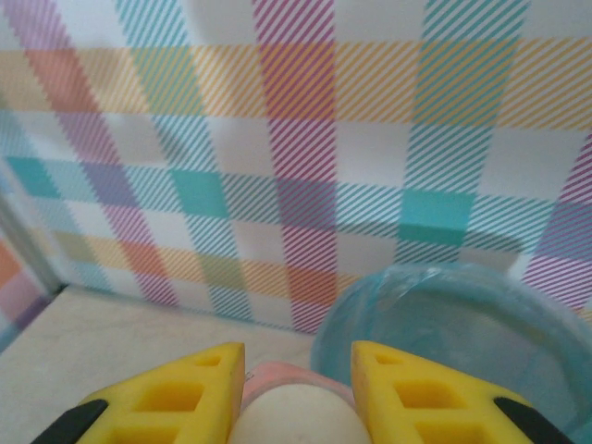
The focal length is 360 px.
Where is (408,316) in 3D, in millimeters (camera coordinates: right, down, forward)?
(152, 122, 472)

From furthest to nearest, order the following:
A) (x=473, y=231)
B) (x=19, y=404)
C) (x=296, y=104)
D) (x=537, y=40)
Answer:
1. (x=19, y=404)
2. (x=473, y=231)
3. (x=296, y=104)
4. (x=537, y=40)

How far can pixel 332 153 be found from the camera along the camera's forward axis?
46.7 centimetres

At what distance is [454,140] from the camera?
413 millimetres

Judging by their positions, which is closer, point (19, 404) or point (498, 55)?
point (498, 55)

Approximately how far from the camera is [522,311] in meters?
0.39

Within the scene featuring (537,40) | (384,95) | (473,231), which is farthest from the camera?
(473,231)

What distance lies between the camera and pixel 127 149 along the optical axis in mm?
563

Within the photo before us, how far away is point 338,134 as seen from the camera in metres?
0.45

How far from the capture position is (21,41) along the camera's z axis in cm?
49.6

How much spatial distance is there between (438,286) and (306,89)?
0.28 m

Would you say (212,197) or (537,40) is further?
(212,197)

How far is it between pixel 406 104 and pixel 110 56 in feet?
1.25

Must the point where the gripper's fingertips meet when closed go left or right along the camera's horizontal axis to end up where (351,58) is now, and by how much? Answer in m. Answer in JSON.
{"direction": "right", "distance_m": 0.064}

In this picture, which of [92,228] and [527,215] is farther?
[92,228]

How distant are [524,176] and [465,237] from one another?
0.356 ft

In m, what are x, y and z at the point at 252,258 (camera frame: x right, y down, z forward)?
(-0.069, 0.062, 0.637)

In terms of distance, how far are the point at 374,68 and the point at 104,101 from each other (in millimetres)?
379

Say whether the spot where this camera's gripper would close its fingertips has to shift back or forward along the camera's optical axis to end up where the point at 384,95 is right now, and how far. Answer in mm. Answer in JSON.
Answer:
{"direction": "forward", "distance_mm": 312}

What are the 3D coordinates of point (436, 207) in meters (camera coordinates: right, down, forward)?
(0.189, -0.020, 0.473)

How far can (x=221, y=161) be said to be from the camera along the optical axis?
0.53 metres

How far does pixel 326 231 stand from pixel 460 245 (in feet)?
0.61

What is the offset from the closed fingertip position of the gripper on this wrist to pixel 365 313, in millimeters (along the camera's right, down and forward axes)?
(83, 67, 320)

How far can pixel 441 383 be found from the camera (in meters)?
0.07

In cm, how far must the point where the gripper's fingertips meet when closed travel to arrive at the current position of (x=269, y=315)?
65.3

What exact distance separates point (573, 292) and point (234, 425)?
58.2 centimetres

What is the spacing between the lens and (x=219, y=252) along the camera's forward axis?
2.137 feet
